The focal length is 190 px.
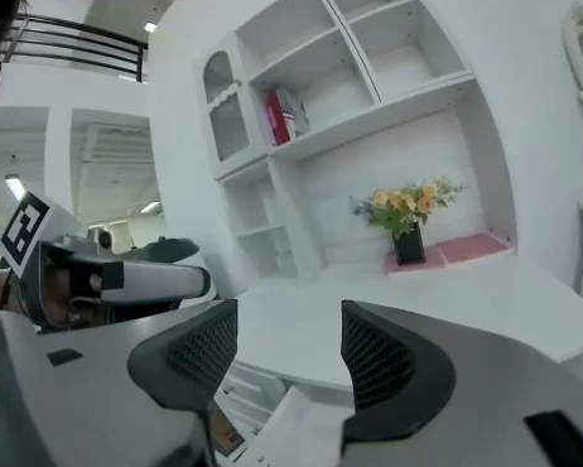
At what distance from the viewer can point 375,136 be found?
2.154ft

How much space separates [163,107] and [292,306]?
1.88m

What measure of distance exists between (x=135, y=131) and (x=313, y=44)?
2.29 meters

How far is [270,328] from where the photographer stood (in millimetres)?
516

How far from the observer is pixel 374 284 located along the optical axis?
581mm

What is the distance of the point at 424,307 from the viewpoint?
39.5 cm

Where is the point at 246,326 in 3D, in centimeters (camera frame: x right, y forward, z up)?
(-13.4, 55.4, -28.2)

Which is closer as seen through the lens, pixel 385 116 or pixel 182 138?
pixel 385 116

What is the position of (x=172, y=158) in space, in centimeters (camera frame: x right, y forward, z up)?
(-98.7, 134.1, 59.0)

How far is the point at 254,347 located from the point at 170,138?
5.346 ft

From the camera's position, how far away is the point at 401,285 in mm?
514

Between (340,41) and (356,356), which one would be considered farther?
(340,41)

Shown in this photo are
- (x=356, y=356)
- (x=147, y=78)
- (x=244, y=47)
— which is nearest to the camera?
(x=356, y=356)

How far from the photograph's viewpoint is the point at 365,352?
7.6 cm

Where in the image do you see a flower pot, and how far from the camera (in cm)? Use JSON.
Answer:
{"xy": [404, 217], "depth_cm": 49.0}

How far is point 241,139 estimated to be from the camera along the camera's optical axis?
2.236ft

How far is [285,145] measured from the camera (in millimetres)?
607

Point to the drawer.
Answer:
[294, 438]

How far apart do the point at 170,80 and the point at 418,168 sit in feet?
6.41
